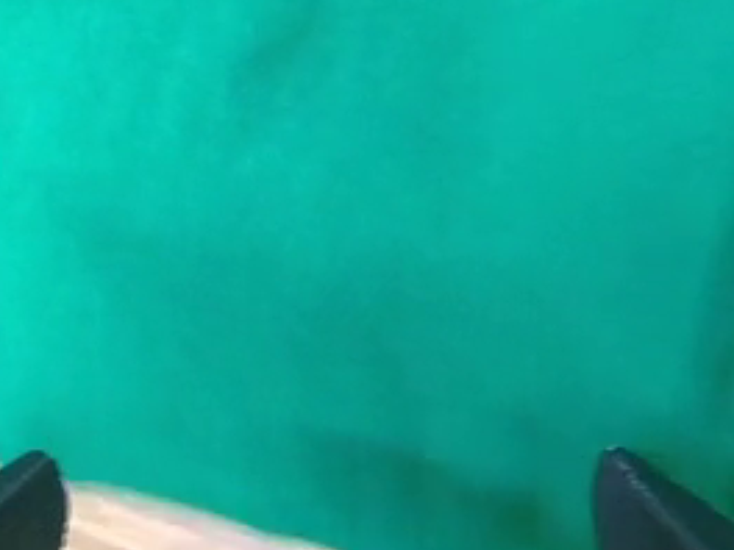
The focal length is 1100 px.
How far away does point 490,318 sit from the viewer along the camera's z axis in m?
0.206

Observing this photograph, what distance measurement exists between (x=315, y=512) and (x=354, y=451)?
16mm

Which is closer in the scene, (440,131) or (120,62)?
(440,131)

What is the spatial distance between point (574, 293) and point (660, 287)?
0.015 meters

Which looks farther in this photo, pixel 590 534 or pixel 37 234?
pixel 37 234

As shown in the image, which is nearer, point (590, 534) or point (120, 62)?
point (590, 534)

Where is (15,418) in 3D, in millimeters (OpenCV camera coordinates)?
(-79, 32, 244)

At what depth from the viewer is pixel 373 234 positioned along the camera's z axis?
0.692 ft

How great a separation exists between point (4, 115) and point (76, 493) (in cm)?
8.5

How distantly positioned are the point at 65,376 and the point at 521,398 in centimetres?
10.1

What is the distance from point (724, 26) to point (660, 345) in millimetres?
56

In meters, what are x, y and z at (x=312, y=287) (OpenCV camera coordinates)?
(-0.011, 0.003, 0.216)

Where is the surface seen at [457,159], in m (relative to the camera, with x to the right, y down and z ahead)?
(0.017, -0.021, 0.205)

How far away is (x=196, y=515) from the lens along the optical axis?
0.235 meters

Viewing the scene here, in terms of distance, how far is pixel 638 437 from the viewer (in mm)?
198

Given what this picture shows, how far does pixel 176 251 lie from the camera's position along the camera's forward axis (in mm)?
225

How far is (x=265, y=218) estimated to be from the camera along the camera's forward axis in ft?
0.715

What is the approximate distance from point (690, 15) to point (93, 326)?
13.5 cm

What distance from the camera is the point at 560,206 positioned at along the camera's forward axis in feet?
0.653

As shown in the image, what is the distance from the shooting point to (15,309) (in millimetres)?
240

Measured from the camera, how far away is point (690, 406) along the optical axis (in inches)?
7.65
